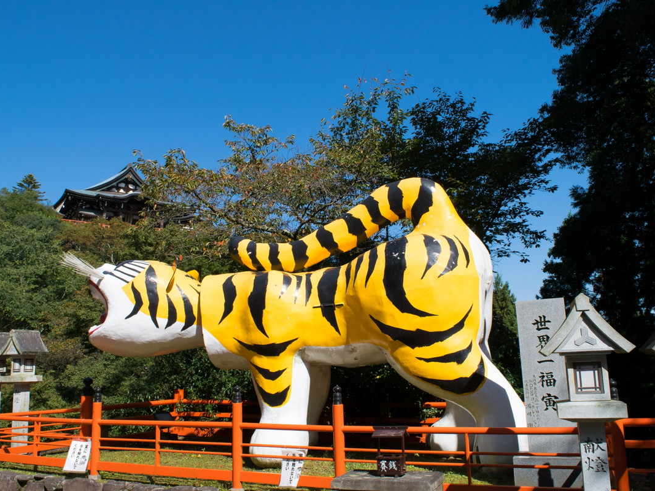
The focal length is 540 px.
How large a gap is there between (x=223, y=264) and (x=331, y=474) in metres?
7.06

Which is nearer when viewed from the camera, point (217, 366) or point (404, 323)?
point (404, 323)

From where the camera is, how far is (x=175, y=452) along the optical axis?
7.03 metres

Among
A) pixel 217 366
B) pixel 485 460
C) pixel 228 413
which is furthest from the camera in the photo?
pixel 228 413

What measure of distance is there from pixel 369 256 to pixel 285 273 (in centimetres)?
119

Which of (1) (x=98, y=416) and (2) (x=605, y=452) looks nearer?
(2) (x=605, y=452)

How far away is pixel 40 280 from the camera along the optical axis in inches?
699

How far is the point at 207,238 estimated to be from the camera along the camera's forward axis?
1051 centimetres

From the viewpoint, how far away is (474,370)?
5273mm

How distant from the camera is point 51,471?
6.77m

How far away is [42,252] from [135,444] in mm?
12008

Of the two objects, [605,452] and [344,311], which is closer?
[605,452]

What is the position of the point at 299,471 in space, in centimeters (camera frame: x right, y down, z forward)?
(-25, 207, 497)

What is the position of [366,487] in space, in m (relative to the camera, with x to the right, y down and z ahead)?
(0.27, 1.68, 3.76)

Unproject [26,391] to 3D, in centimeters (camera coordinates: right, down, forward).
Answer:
(-444, 216, 789)

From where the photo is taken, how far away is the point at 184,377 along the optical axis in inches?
392

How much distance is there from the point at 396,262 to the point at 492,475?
2357mm

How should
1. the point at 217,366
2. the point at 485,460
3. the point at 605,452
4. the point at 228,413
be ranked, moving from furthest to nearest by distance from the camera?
1. the point at 228,413
2. the point at 217,366
3. the point at 485,460
4. the point at 605,452

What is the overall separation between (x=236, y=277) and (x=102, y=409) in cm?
226

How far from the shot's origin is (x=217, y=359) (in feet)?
21.7

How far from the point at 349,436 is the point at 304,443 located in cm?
272

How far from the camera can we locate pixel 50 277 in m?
18.1

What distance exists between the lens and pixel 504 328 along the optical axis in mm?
11660
